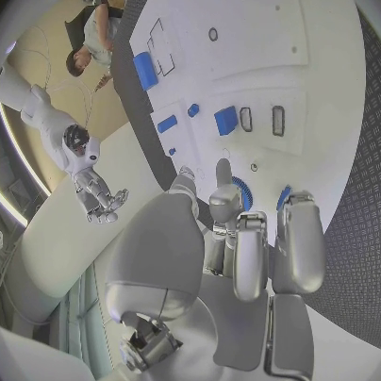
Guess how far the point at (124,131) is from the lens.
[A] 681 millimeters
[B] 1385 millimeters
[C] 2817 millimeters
[B] 1385 millimeters
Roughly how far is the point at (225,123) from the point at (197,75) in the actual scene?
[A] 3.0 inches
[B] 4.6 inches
[A] 3.0 inches
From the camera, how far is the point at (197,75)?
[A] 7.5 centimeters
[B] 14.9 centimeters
[B] 14.9 centimeters
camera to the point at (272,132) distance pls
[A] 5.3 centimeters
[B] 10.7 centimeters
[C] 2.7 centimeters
[B] 10.7 centimeters
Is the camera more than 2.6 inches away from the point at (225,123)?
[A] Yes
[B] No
[A] Yes
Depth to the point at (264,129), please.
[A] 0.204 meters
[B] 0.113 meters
[B] 0.113 meters
